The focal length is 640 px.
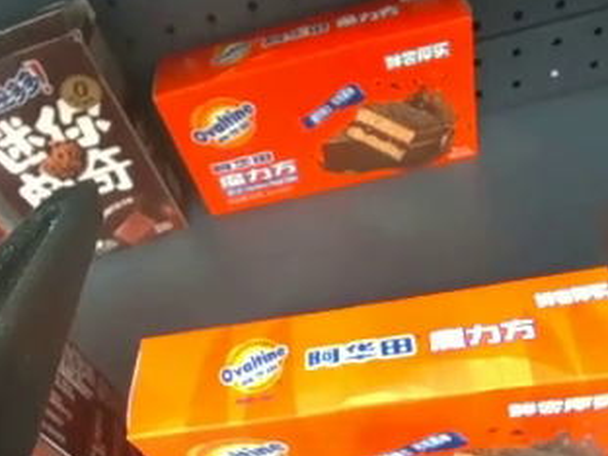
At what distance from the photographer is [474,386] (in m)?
0.195

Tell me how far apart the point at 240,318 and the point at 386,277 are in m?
0.085

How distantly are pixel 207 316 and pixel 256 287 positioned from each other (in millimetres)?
33

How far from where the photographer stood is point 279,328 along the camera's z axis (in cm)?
22.4

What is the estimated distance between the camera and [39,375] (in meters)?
0.097

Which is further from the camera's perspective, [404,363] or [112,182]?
[112,182]

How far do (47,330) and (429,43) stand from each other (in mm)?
288

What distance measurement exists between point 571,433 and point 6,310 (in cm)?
19.3

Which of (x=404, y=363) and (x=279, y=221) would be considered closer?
(x=404, y=363)

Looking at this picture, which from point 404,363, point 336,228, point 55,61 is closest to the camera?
point 404,363

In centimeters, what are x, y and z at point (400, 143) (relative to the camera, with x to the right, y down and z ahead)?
(5.9, -5.1, 39.1)

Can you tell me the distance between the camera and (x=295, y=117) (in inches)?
14.59

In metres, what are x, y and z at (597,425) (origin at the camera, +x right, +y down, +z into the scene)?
(0.098, 0.066, 0.211)

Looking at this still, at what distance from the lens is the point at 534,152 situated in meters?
0.396

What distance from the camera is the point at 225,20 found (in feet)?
1.234

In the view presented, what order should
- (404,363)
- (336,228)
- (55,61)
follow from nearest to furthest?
(404,363) < (55,61) < (336,228)

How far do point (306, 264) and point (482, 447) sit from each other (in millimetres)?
175

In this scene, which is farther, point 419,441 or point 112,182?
point 112,182

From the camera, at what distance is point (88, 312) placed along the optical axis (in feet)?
1.283

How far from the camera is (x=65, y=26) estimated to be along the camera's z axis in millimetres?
327

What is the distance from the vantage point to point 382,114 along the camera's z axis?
0.373m

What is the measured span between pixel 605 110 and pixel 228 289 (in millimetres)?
262

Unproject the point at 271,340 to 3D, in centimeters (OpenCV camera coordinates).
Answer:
(-1.1, 3.9, 22.1)
